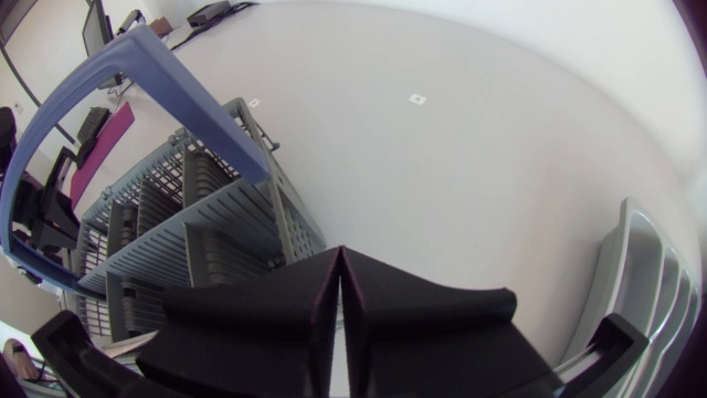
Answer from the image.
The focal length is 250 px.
[INFO] depth at the surface at (345,354): 16.8 cm
[INFO] depth at the surface at (394,263): 20.1 cm
[INFO] depth at the surface at (464,23): 38.2 cm
